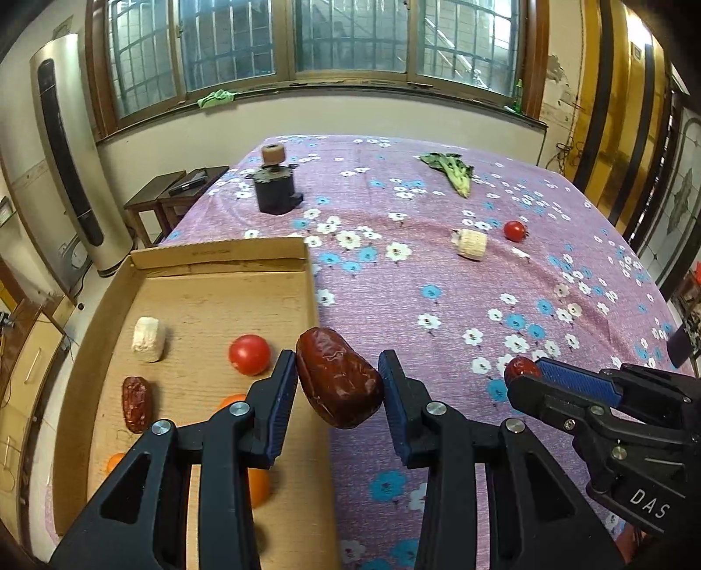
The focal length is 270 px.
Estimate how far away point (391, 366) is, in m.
0.104
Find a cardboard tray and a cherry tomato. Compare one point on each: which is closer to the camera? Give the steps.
Cardboard tray: at (213, 293), depth ≈ 24.5 cm
Cherry tomato: at (249, 353), depth ≈ 17.8 cm
Depths: 17.8 < 24.5
Answer: cherry tomato
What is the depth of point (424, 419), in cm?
7.5
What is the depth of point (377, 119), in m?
1.106
